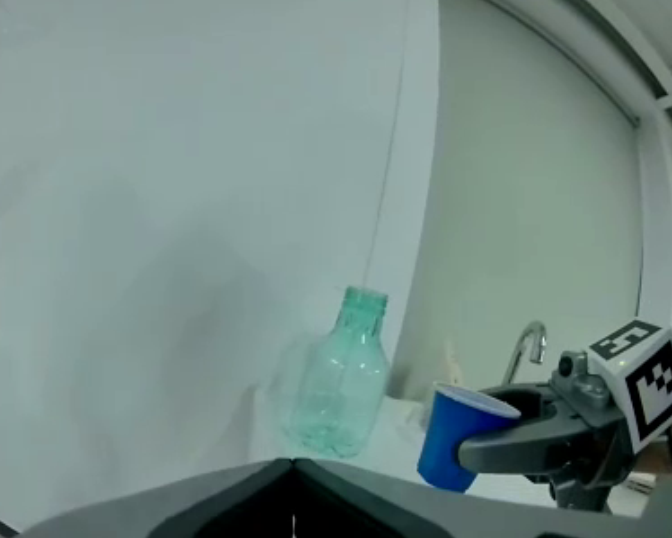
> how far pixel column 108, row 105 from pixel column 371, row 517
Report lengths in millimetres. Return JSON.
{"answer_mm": 782}
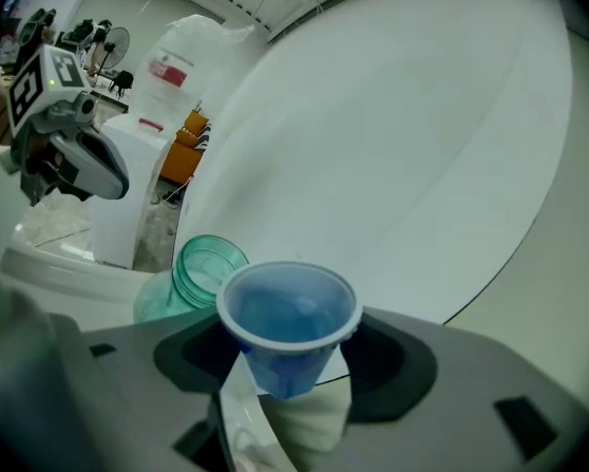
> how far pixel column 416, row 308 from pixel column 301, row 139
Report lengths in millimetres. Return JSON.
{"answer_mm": 315}
